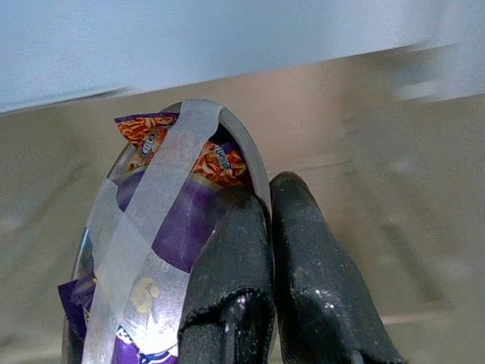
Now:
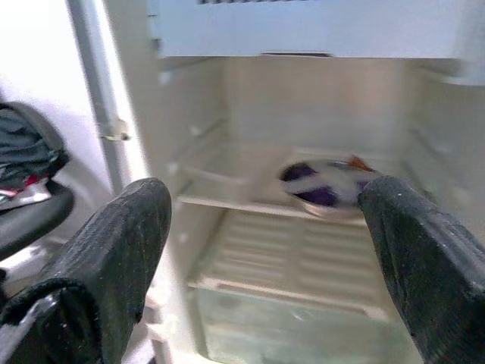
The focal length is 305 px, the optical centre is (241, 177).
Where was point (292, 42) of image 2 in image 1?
[1, 92]
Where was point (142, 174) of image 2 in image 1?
out of view
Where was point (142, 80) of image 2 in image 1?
out of view
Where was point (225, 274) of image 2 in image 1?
out of view
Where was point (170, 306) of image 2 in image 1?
out of view
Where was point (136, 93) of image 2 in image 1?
out of view
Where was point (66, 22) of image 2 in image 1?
out of view
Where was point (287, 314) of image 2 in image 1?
out of view
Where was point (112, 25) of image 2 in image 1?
out of view
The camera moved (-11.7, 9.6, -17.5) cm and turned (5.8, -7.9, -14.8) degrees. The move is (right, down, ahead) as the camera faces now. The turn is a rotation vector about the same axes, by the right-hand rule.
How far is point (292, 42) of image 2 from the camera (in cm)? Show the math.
In image 1: (1, 92)
Lens distortion: small
Corrected for the turn = (1, 92) rotated by (-5.8, 7.9, 14.8) degrees = (90, 83)
Disparity in x = 90 - 292 = -202 px
Pixels from centre = 90 - 241 = -151 px
Depth = (focal length * move right - pixels from centre * move ahead) / disparity = (305 * (-11.7) - (-151) * (-17.5)) / (-202) = (-3568.5 - 2642.5) / (-202) = -6211 / (-202) = 30.7 cm
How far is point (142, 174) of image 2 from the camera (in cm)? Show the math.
In image 1: out of view, so can't triangulate
Depth by eye: about 37.6 cm
